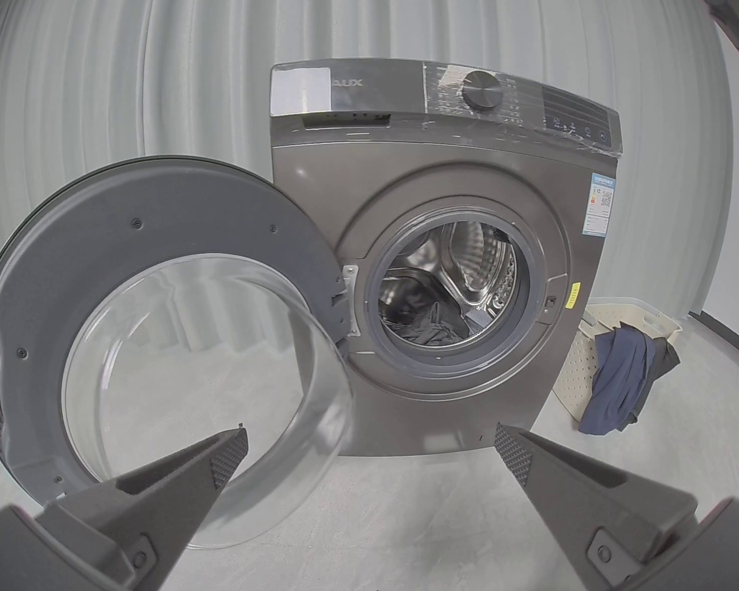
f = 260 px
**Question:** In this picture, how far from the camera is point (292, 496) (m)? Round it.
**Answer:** That's 0.25m.

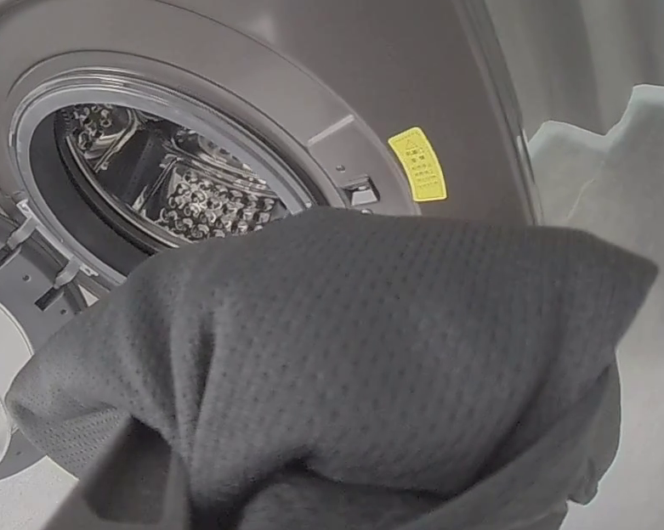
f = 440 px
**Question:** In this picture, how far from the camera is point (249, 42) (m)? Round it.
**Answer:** That's 0.21m.

